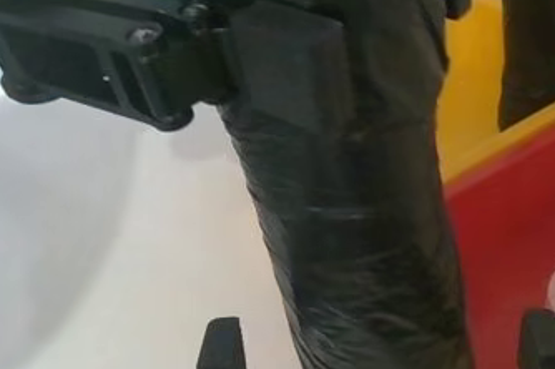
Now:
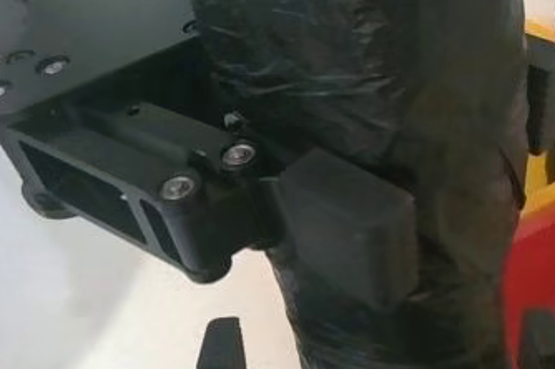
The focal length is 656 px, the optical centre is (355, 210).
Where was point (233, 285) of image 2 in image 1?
[204, 253]
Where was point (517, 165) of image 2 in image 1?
[435, 20]
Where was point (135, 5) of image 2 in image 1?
out of view
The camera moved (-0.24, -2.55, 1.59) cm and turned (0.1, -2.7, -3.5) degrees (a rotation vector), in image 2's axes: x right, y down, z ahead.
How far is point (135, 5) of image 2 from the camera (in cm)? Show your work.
Match in image 1: out of view, so can't triangulate
Estimated depth ≈ 14.1 cm
